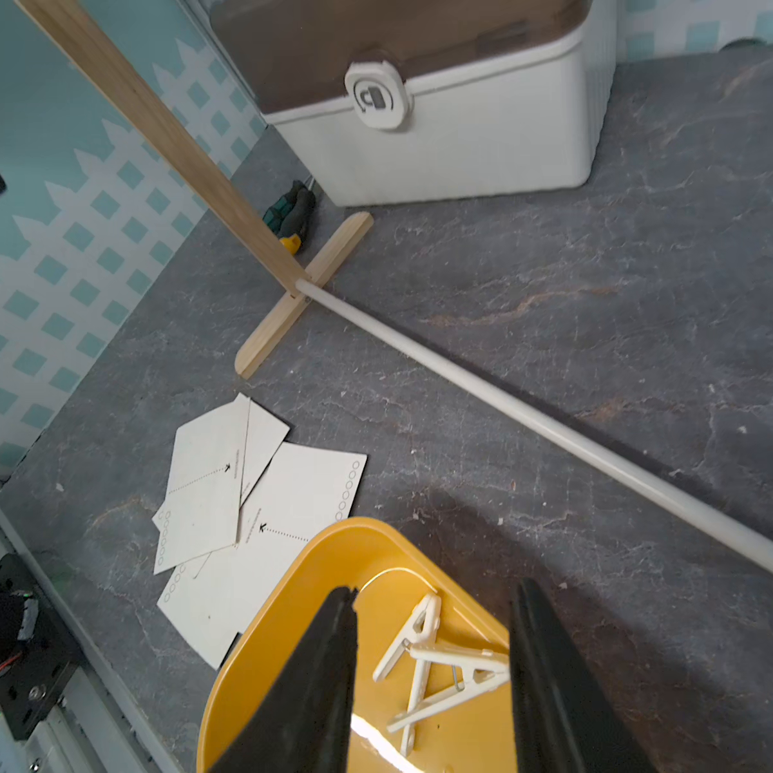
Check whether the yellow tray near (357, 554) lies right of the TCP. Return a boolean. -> false
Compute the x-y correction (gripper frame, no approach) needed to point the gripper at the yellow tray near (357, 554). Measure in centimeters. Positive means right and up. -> (-4.9, -14.6)
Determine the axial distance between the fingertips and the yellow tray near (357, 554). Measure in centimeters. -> 15.0
